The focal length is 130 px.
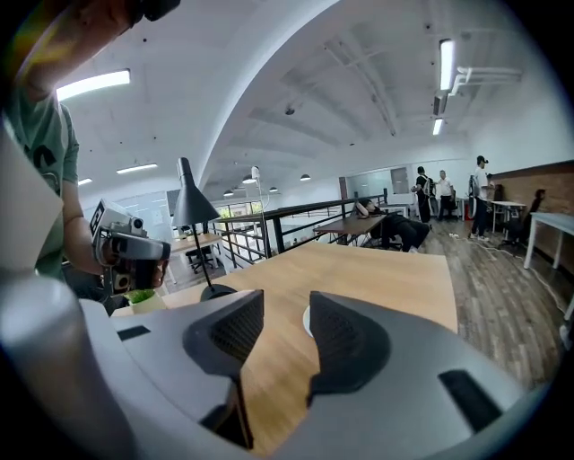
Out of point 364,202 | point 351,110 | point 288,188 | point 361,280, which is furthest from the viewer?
point 288,188

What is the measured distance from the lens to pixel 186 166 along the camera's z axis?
38.8 cm

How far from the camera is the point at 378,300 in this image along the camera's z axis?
0.298m

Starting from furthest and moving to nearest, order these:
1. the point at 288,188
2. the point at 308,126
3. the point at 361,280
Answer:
the point at 288,188 > the point at 308,126 > the point at 361,280

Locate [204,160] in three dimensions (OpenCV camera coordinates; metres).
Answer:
(-1.788, -1.432, 2.511)

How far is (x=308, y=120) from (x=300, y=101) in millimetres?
1465

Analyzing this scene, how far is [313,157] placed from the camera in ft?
22.437

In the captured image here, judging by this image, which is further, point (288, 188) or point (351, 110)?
point (288, 188)

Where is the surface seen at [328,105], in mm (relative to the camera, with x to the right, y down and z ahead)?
(1095, -3177, 2779)

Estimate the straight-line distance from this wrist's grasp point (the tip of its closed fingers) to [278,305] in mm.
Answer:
317

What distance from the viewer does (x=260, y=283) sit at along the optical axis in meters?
0.503

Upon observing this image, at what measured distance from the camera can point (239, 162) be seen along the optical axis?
18.734 ft

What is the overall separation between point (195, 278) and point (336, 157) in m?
7.288

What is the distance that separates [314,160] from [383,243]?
21.068 feet

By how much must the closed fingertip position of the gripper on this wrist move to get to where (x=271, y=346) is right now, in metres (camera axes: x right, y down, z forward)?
(-0.027, 0.207, 0.128)

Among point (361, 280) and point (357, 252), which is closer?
point (361, 280)

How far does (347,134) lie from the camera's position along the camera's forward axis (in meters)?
4.415

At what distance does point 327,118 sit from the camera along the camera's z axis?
3379mm

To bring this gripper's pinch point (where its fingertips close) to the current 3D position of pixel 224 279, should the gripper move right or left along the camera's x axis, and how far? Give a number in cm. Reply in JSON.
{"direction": "left", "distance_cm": 27.8}

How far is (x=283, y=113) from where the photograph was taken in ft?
10.050

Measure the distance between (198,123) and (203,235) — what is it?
2914 mm

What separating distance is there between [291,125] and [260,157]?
245.9 cm

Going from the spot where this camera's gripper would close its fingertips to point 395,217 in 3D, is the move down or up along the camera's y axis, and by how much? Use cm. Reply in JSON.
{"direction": "up", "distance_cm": 18.1}

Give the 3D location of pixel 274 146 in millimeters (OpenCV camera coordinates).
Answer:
(-495, -3205, 5005)

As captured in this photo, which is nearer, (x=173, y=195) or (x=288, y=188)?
(x=173, y=195)

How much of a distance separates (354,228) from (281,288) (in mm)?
1059

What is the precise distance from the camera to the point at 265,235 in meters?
1.194
